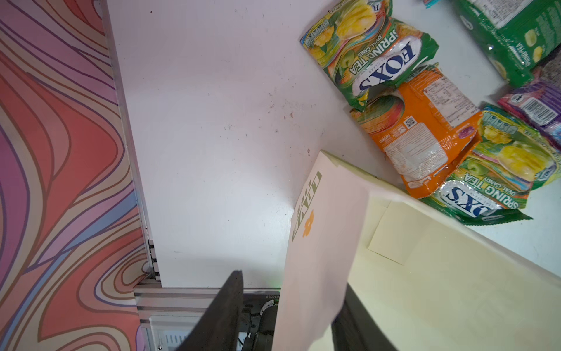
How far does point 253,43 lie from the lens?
0.319m

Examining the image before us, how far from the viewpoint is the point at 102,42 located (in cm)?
39.4

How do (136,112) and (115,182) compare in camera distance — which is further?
(115,182)

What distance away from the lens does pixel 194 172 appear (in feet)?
1.193

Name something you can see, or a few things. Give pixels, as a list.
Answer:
- paper bag (322, 243)

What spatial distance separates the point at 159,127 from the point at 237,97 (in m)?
0.157

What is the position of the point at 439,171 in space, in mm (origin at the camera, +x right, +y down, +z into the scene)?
(214, -1, 267)

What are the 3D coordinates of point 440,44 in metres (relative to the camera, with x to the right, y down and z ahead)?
(0.230, -0.175, 0.285)

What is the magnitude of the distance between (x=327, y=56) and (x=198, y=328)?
0.313 meters

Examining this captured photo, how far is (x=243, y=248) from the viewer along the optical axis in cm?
37.1

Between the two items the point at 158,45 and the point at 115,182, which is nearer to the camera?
the point at 158,45

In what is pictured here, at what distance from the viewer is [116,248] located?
392 mm

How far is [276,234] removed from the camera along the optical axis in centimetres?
35.9

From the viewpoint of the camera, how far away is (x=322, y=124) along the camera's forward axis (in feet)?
1.056

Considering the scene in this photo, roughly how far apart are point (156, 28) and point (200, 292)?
1.524 feet

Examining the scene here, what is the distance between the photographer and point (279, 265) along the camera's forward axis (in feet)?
1.200

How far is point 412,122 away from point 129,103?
0.471 meters

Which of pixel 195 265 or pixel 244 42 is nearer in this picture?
pixel 244 42
